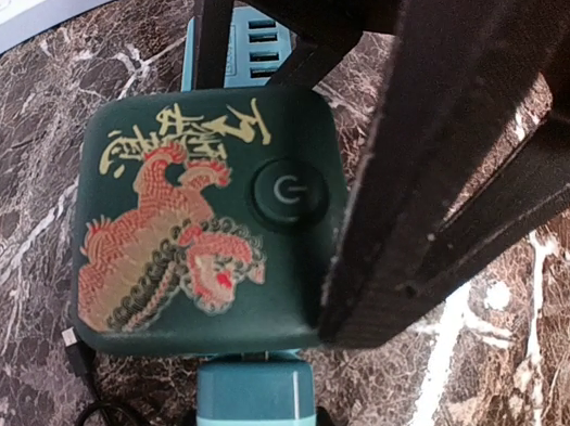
viewer distance to the spot at x=38, y=386: 0.135 m
proximity winner the spot at x=330, y=115 vs the spot at x=38, y=219: The spot at x=330, y=115
camera-to-spot at x=294, y=304 distance: 0.063 m
depth reading for the spot at x=381, y=26: 0.120 m
farther from camera (the spot at x=230, y=5 vs the spot at x=66, y=347): The spot at x=66, y=347
